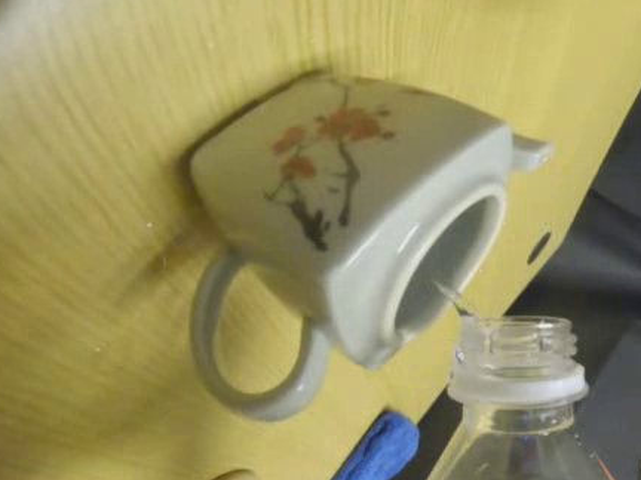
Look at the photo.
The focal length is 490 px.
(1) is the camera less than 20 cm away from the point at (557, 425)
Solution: yes
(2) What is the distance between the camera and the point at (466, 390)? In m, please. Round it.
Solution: roughly 0.09 m
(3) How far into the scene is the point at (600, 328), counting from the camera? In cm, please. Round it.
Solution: roughly 72 cm
